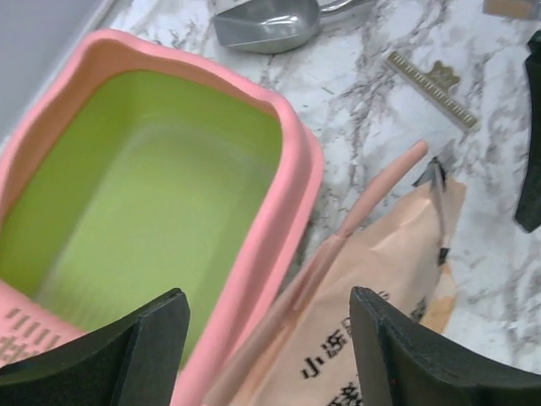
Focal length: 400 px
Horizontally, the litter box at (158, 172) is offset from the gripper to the left.
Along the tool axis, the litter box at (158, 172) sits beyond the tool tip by thirty centimetres.
